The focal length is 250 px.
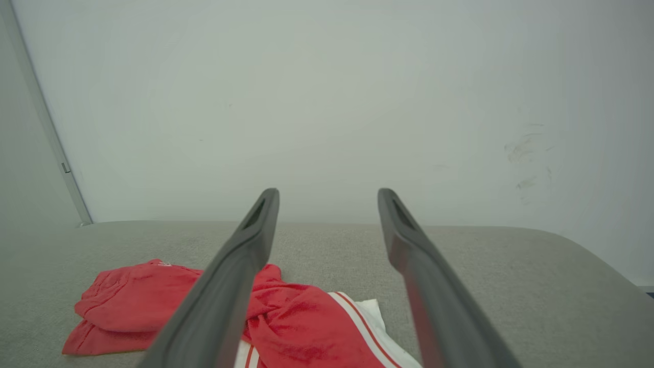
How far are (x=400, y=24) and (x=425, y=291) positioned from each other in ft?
2.024

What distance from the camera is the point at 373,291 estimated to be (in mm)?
312

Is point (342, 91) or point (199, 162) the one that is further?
point (199, 162)

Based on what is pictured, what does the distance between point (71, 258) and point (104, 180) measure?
1.628ft

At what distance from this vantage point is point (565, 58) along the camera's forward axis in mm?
503

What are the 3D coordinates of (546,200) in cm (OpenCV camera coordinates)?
(54.2, 4.7, 59.5)

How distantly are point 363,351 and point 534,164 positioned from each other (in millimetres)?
619

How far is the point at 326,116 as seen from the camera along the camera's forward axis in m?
0.626

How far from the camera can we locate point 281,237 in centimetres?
45.9

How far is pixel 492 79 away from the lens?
540mm

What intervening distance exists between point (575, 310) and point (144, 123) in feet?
3.244

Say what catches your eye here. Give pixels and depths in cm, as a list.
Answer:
- garment (306, 327): 22.0 cm

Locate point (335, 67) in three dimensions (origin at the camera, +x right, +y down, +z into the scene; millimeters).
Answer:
(23, -269, 588)

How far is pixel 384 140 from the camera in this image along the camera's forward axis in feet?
2.033

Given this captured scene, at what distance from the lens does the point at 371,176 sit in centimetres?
65.3

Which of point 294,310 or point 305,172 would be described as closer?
point 294,310

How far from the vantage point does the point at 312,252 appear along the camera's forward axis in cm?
40.3

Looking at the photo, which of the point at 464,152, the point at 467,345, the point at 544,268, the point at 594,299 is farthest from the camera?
the point at 464,152
